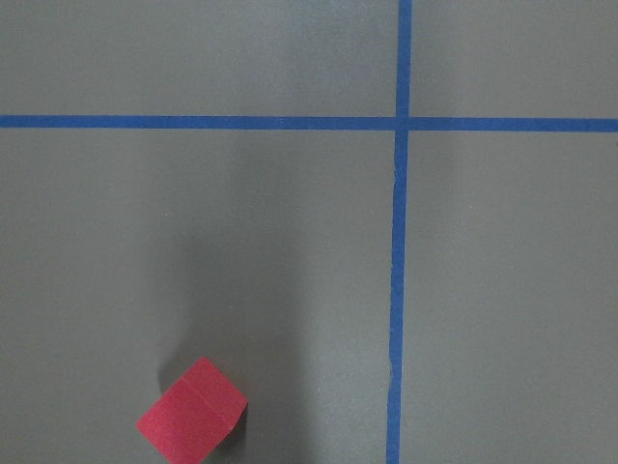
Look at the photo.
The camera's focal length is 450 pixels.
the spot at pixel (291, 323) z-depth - 13.8 in
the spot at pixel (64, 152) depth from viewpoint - 14.1 in
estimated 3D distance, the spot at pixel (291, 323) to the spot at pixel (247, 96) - 7.1 in
